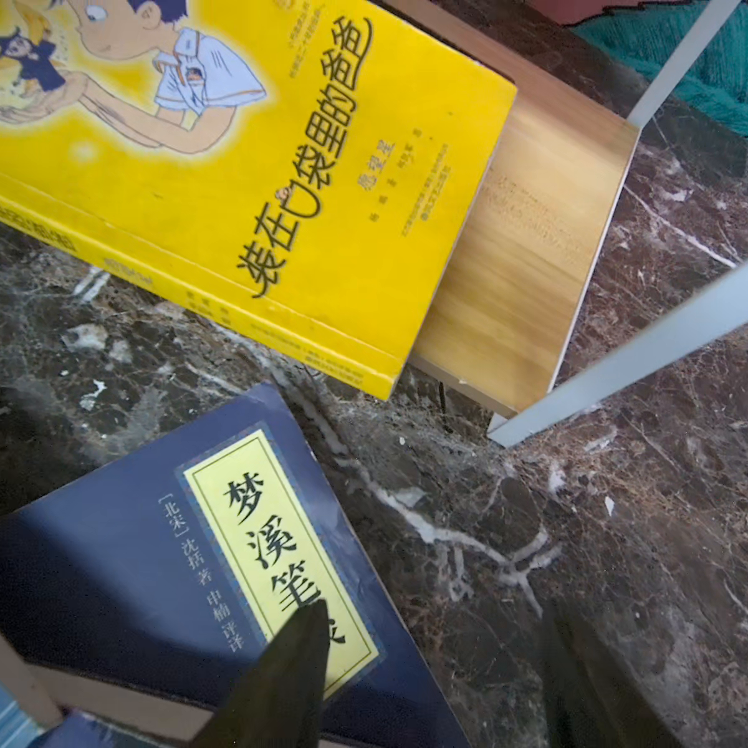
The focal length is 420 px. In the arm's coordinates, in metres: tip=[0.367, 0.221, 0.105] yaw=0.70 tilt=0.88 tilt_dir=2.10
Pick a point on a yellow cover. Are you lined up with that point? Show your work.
Yellow cover: at (247, 151)
Spot straight below the gripper: (389, 607)
Offset right in the image ≈ -0.064 m
Offset up in the image ≈ 0.145 m
Image right, in the arm's axes = (cos(yaw), sin(yaw)) = (cos(0.70), sin(0.70)) = (0.765, 0.644)
Image up, in the arm's axes = (-sin(yaw), cos(yaw)) = (-0.644, 0.765)
Move = offset right · image right + offset up · image up = -0.064 · (0.765, 0.644) + 0.145 · (-0.644, 0.765) = (-0.142, 0.070) m
Goal = tip + move = (0.367, 0.221) + (-0.142, 0.070) = (0.225, 0.291) m
Length of the move = √((-0.142)² + 0.070²) = 0.158 m
Lined up (within 0.02 m)? 0.158 ≥ 0.02, so no
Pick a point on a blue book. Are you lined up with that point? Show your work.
Blue book: at (139, 583)
Spot straight below the gripper: (389, 607)
Offset right in the image ≈ -0.087 m
Offset up in the image ≈ 0.009 m
Image right, in the arm's axes = (cos(yaw), sin(yaw)) = (cos(0.70), sin(0.70)) = (0.765, 0.644)
Image up, in the arm's axes = (-sin(yaw), cos(yaw)) = (-0.644, 0.765)
Move = offset right · image right + offset up · image up = -0.087 · (0.765, 0.644) + 0.009 · (-0.644, 0.765) = (-0.072, -0.049) m
Goal = tip + move = (0.367, 0.221) + (-0.072, -0.049) = (0.295, 0.172) m
Length of the move = √((-0.072)² + (-0.049)²) = 0.087 m
Lined up (within 0.02 m)? 0.087 ≥ 0.02, so no
